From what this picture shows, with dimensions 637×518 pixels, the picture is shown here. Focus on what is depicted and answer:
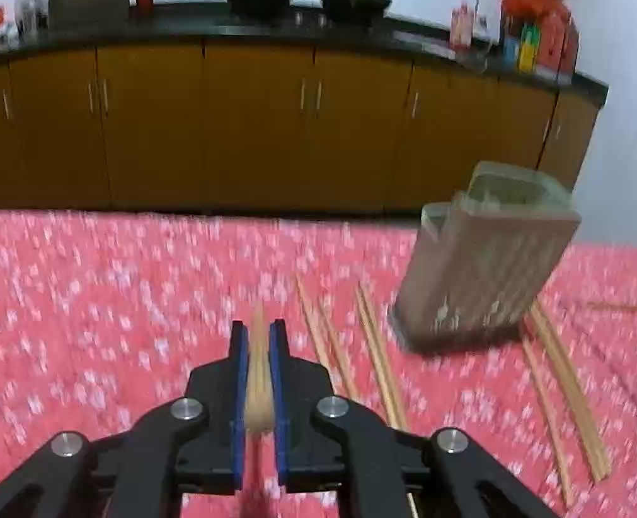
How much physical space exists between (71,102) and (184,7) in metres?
0.723

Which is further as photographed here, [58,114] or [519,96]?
[519,96]

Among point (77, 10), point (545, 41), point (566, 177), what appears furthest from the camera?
point (566, 177)

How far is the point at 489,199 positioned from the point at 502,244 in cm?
6.0

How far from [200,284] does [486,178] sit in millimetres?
261

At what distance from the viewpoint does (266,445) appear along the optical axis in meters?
0.229

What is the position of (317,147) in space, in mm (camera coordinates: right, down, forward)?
(1, -415, 1408)

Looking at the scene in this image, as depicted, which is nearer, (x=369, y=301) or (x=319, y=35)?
(x=369, y=301)

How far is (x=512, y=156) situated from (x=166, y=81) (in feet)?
4.892

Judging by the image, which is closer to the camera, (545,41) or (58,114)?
(58,114)

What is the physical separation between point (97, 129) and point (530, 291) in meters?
1.398

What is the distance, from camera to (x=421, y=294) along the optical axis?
0.945ft

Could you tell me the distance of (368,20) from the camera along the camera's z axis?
1.358m

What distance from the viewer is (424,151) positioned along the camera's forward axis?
4.920 ft

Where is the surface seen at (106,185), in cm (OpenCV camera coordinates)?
(-81.5, -28.2, 132.2)

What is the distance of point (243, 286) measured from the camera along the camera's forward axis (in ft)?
1.128

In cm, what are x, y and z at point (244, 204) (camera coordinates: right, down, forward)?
(-29.0, -21.7, 150.5)

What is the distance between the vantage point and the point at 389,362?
11.90 inches

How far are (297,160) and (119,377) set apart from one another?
4.173ft

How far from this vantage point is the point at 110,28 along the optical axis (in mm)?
1116

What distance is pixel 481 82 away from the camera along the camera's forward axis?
134.8 centimetres

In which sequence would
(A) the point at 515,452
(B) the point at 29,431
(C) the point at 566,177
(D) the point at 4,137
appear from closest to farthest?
(B) the point at 29,431, (A) the point at 515,452, (D) the point at 4,137, (C) the point at 566,177

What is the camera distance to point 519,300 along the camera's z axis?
30.6 cm
